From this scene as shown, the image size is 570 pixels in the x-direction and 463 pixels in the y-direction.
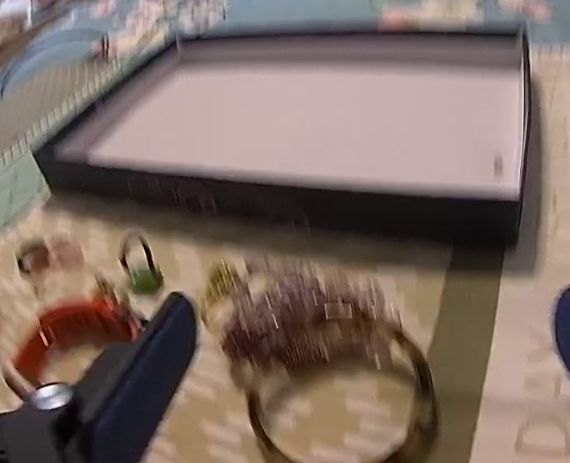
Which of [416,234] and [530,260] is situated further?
[416,234]

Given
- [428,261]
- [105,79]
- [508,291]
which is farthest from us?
[105,79]

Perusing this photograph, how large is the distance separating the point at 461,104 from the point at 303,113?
10.2cm

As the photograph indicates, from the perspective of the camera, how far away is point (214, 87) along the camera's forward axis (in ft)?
1.24

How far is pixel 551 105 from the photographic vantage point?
267mm

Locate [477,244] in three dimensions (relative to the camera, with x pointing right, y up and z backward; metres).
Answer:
(0.082, -0.007, -0.200)

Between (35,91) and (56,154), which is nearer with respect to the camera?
(56,154)

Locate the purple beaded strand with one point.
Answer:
(304,316)

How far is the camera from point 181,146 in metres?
0.32

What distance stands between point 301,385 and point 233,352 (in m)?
0.03

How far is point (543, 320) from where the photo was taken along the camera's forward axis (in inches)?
6.58

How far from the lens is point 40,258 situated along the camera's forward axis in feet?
0.87

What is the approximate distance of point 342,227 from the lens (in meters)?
0.23

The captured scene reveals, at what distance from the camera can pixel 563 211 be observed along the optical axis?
0.20 meters

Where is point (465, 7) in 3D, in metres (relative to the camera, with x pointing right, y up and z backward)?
(0.232, 0.293, -0.570)

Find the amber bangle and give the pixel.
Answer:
(341,413)

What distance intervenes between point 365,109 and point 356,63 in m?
0.07

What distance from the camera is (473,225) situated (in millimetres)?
194

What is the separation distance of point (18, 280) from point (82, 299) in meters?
0.07
